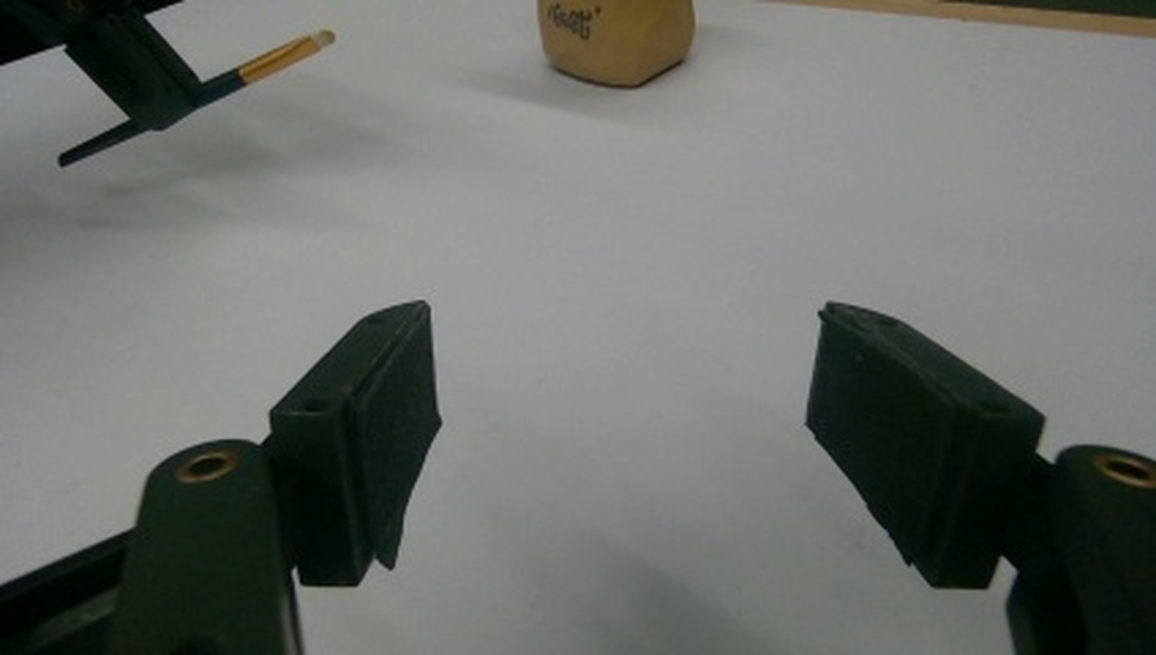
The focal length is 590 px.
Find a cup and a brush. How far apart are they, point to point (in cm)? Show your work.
Cup: pixel (617, 39), depth ≈ 28.9 cm
Brush: pixel (279, 55), depth ≈ 23.6 cm
Offset across the image ≈ 14.3 cm
Depth offset = 28.9 - 23.6 = 5.3 cm
Total distance = sqrt(offset across the image^2 + depth offset^2) = sqrt(14.3^2 + 5.3^2) = 15.3 cm
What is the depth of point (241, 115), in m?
0.342
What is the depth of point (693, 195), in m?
0.238
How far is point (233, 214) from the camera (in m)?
0.266
